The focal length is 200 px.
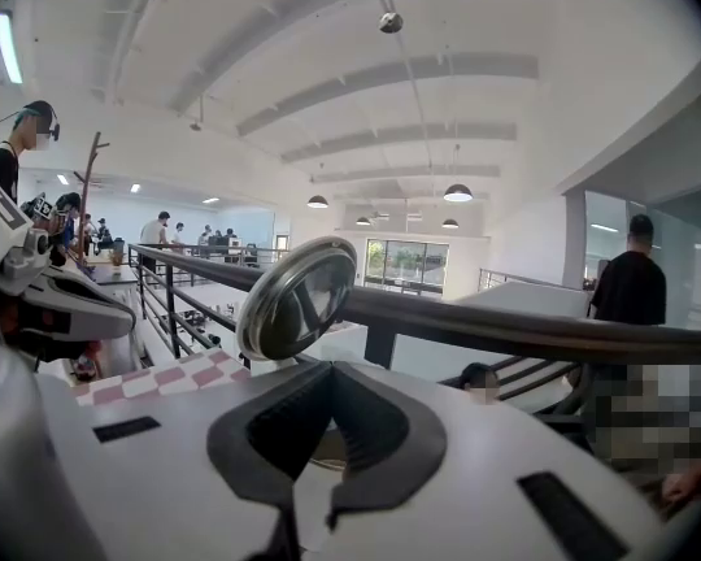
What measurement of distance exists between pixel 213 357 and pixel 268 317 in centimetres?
58.4

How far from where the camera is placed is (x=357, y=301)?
0.41 m

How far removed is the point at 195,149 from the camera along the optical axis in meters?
3.07

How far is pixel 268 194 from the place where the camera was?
189.71 inches

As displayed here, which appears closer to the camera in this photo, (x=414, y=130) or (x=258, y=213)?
(x=414, y=130)

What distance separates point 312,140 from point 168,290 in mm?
4492

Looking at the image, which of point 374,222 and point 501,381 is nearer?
point 501,381

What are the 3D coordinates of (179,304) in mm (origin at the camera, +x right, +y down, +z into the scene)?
(-3545, 556, 3232)

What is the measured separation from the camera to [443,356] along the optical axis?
1753 mm

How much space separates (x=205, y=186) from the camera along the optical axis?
11.847ft

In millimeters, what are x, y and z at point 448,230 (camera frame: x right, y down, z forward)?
(2974, -1474, 5499)

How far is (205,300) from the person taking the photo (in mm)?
3642

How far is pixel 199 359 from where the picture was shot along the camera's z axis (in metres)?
0.49

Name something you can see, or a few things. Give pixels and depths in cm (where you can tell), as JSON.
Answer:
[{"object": "lid", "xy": [296, 296], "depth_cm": 13.7}, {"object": "tea bag", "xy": [300, 504]}]

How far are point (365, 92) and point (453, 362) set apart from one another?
393.3cm

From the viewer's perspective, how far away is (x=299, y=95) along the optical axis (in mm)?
2487

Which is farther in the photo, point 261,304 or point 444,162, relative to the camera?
point 444,162

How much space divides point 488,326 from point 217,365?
0.68m
